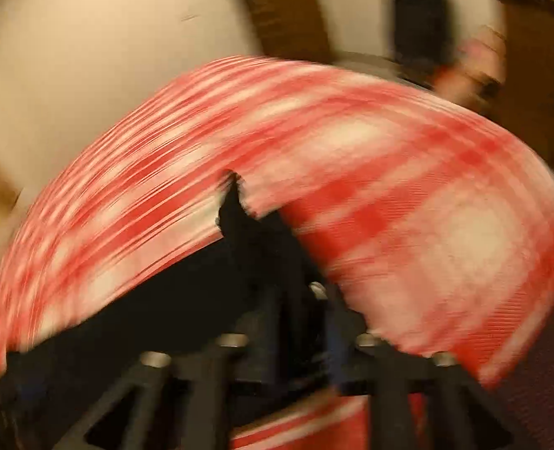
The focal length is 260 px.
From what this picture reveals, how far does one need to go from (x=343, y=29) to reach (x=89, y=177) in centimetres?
253.7

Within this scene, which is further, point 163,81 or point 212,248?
point 163,81

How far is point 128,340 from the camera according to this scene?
7.10 inches

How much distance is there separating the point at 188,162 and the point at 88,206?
0.271 metres

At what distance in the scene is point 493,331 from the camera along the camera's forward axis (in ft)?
0.329

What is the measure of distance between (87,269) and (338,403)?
1.134 feet

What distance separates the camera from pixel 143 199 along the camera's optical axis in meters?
0.335

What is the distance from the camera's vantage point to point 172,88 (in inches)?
36.94

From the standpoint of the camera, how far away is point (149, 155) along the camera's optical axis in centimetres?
44.3

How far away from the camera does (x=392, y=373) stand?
59 mm

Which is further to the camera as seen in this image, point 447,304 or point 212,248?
point 212,248

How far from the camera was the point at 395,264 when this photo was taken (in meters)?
0.155

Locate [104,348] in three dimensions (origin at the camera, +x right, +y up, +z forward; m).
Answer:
(-0.164, -0.114, 0.179)

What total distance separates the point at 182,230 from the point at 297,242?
0.438ft

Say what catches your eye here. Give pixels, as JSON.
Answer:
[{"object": "black pants", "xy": [236, 213]}]

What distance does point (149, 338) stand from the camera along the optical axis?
17.7 centimetres

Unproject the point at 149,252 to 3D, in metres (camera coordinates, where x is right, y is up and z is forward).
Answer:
(-0.140, -0.030, 0.254)
